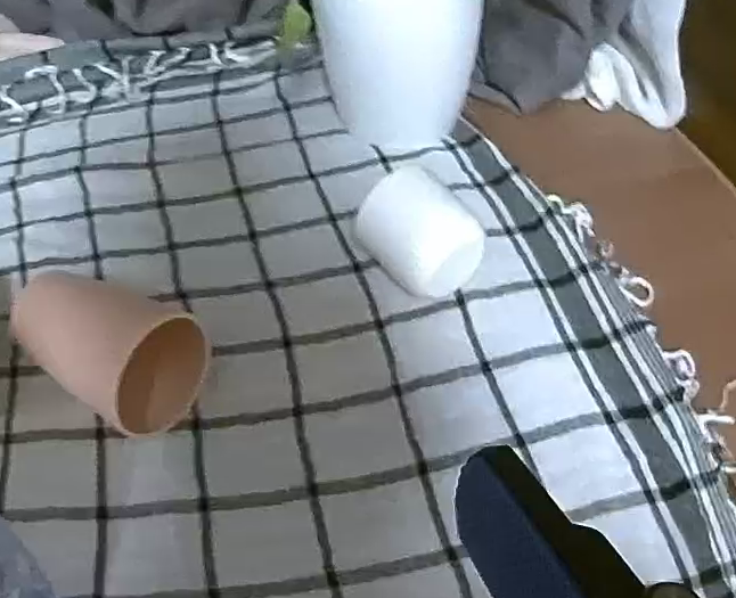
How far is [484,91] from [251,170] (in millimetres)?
243

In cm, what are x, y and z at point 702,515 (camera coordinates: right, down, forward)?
(19.5, 12.0, 35.3)

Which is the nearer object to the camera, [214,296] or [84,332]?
[84,332]

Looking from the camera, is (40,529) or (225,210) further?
(225,210)

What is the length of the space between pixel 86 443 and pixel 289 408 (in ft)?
0.395

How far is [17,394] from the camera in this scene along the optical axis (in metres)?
0.397

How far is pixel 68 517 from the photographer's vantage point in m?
0.343

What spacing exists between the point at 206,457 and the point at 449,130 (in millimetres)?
354

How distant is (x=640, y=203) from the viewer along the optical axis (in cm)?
54.6

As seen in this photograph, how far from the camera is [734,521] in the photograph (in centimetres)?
35.0

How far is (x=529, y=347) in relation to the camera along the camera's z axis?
437 millimetres

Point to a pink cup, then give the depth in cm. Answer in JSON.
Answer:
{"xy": [115, 351], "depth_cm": 34.0}

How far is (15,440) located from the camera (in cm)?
37.4

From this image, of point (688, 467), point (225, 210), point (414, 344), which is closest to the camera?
point (688, 467)

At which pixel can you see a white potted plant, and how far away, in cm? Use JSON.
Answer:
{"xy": [399, 43], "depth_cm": 50.0}

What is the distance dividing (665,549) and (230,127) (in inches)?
18.94

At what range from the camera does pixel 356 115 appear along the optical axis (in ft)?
1.882

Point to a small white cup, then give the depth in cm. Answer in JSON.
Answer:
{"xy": [419, 231], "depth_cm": 42.9}

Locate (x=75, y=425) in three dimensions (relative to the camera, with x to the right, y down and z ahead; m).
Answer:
(-0.169, 0.077, 0.385)

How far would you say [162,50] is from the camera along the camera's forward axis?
63.6 centimetres
